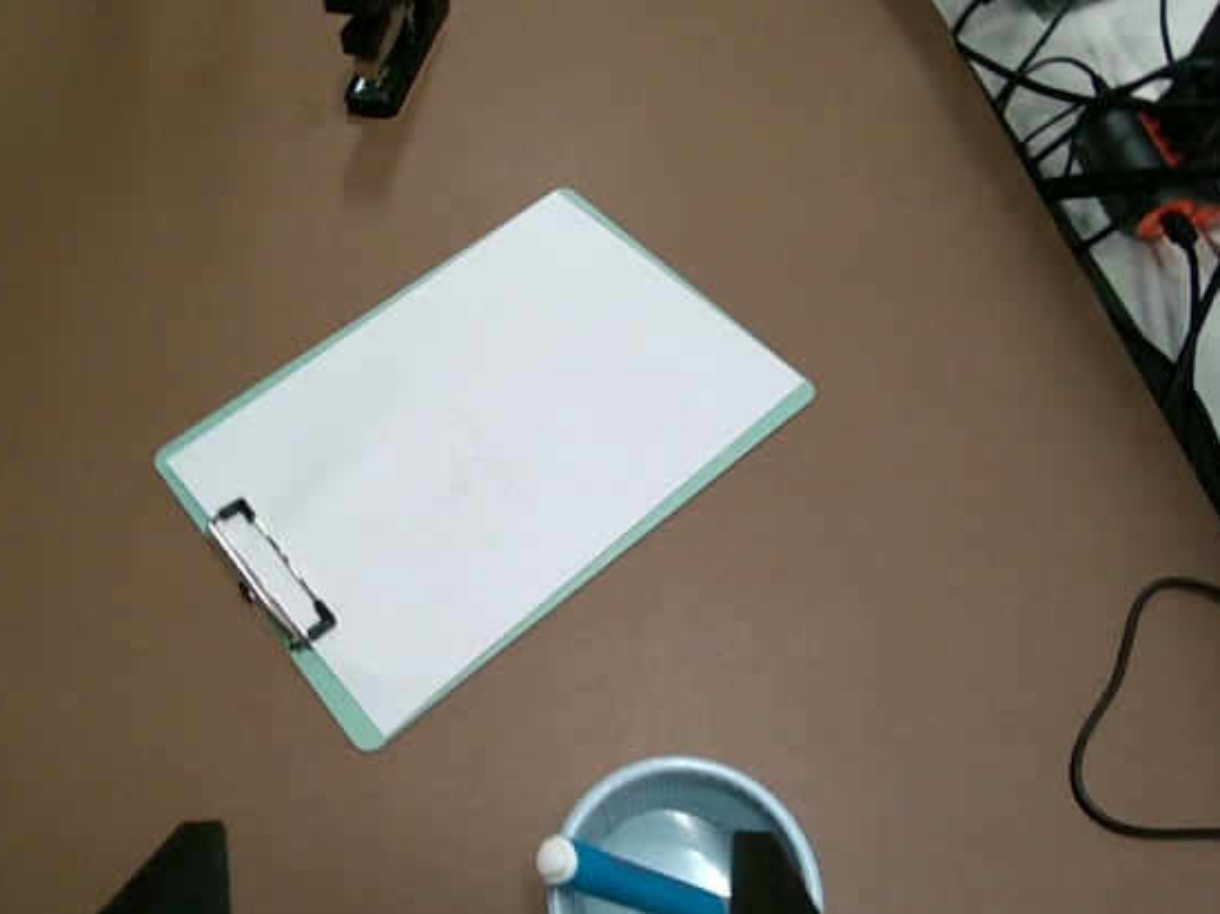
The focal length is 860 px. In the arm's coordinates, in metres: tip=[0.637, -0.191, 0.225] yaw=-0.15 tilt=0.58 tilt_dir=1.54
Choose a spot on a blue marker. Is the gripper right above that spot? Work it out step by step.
Blue marker: pixel (575, 866)
Going straight down, the gripper lands at: (541, 893)
Offset right in the picture ≈ 0.012 m
Offset up in the picture ≈ 0.007 m
Picture right, in the arm's axes = (cos(yaw), sin(yaw)) = (cos(-0.15), sin(-0.15)) = (0.989, -0.149)
Picture up, in the arm's axes = (-sin(yaw), cos(yaw)) = (0.149, 0.989)
Move = offset right * picture right + offset up * picture up = 0.012 * (0.989, -0.149) + 0.007 * (0.149, 0.989) = (0.013, 0.005) m
New position = tip + move = (0.637, -0.191) + (0.013, 0.005) = (0.650, -0.186) m
Distance to move = sqrt(0.013^2 + 0.005^2) = 0.014 m
Lined up (within 0.02 m)? 0.014 < 0.02, so yes
